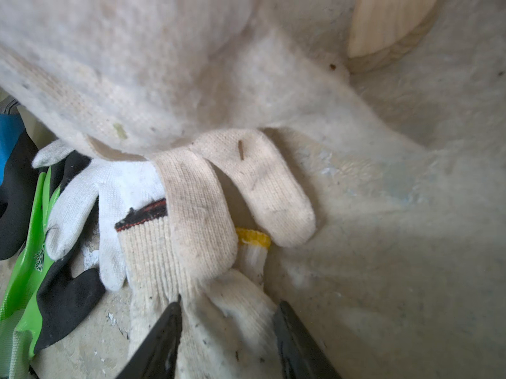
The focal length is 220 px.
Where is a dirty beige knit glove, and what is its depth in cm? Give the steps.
Pixel: (241, 150)
Endpoints: (170, 220), (291, 174)
Apparent size = √((291 - 170)² + (220 - 174)²) = 129 px
True size ≈ 6.2 cm
Distance from the camera = focal length · true size / apparent size = 220 · 6.2 / 129 = 10.6 cm
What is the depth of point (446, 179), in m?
0.082
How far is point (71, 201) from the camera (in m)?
0.174
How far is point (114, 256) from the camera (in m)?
0.165
